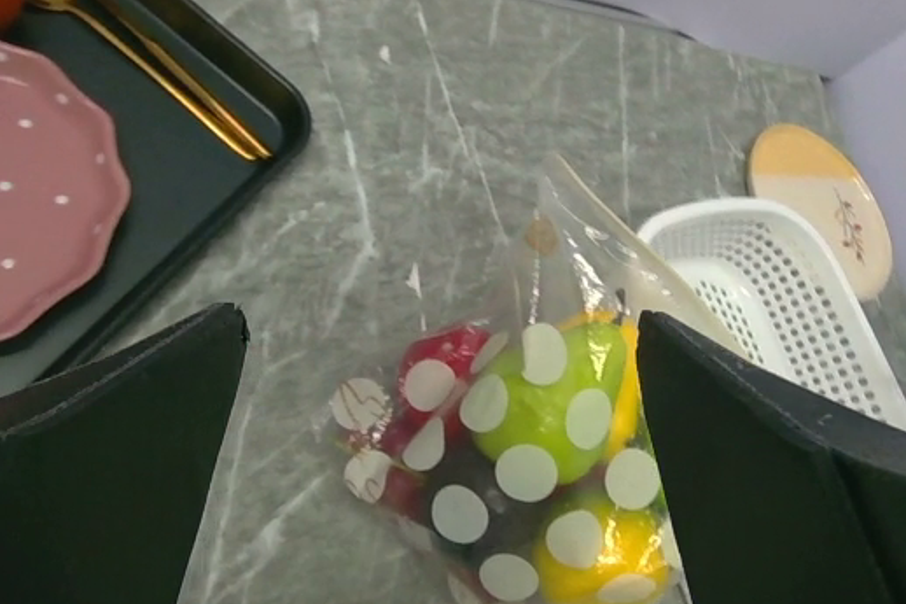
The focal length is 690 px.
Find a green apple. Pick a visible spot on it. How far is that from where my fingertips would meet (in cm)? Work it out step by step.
Where the fingertips would meet: pixel (439, 324), depth ≈ 14.9 cm
Green apple: pixel (544, 394), depth ≈ 32.9 cm
Forward = object depth - fingertip depth = 32.9 - 14.9 = 18.0 cm
Right of the fingertips ≈ 4.4 cm
Down from the fingertips ≈ 5.5 cm
Straight-line distance = √(forward² + right² + down²) = √(18.0² + 4.4² + 5.5²) = 19.3 cm
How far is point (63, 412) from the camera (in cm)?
8.6
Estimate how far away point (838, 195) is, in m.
0.76
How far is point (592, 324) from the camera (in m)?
0.35
